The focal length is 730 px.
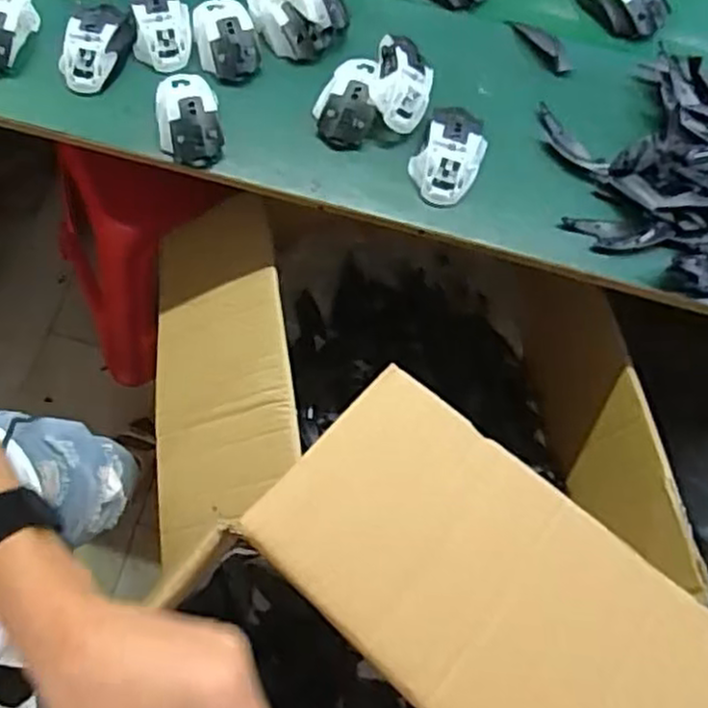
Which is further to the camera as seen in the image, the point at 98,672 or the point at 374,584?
the point at 374,584

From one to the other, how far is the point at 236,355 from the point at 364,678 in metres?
0.351

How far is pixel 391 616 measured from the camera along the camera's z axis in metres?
0.490

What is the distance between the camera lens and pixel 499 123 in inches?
32.65

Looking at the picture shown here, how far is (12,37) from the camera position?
0.724 metres

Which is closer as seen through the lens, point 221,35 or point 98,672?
point 98,672

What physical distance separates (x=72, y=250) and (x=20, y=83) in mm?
667

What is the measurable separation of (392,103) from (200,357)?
0.356 m

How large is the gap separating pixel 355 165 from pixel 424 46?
19.1 cm

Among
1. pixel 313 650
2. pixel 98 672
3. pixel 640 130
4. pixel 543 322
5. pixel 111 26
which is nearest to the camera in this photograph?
pixel 98 672

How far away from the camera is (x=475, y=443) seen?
1.880ft

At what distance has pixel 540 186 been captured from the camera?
0.808m

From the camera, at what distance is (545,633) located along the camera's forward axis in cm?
50.3

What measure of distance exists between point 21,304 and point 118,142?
2.526 feet

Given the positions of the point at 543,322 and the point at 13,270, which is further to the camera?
the point at 13,270

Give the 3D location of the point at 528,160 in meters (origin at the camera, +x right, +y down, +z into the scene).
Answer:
(0.183, -0.215, 0.817)

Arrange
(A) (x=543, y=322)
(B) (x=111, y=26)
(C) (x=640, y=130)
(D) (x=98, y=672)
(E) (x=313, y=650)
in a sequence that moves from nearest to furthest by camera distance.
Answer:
(D) (x=98, y=672)
(E) (x=313, y=650)
(B) (x=111, y=26)
(C) (x=640, y=130)
(A) (x=543, y=322)

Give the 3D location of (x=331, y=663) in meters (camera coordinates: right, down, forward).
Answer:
(-0.024, 0.233, 0.594)

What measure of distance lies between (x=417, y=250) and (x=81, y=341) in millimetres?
721

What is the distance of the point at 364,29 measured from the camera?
0.824 metres

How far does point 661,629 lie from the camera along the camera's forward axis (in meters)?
0.515

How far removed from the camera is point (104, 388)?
4.493ft

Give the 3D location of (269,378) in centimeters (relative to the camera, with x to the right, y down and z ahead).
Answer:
(-9.4, 2.3, 77.3)
